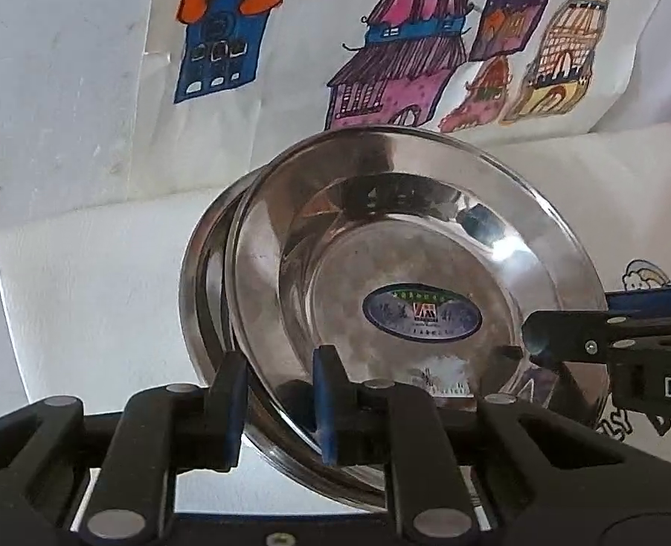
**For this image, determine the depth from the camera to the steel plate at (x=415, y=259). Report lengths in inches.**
It's roughly 8.7 inches from the lens.

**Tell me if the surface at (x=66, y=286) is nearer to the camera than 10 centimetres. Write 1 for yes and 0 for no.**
0

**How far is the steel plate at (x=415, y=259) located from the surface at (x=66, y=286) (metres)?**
Roughly 0.141 metres in a straight line.

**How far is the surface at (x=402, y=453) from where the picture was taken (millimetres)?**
Roughly 81 millimetres.

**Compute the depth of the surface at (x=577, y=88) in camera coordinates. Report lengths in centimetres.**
I'd estimate 35.8 centimetres.

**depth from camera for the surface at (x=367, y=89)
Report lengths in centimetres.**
Maybe 27.1 centimetres.

